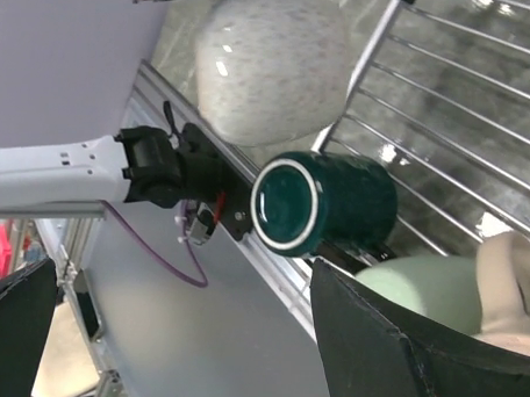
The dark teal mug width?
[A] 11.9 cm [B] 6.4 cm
[B]
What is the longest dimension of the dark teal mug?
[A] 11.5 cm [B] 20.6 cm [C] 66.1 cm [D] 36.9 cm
[A]
